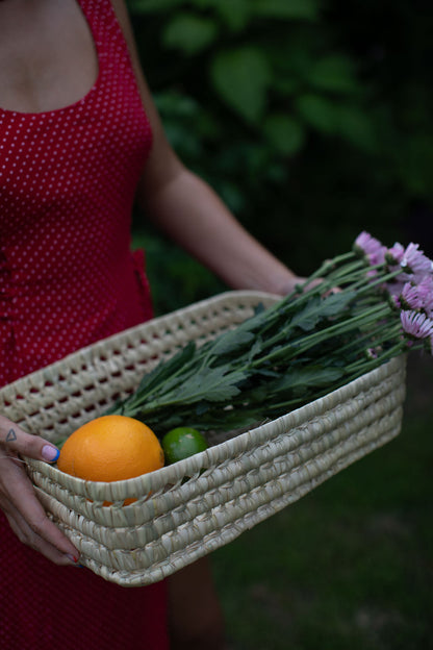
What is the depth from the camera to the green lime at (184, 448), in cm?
107.1
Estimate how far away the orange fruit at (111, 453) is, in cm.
97.8
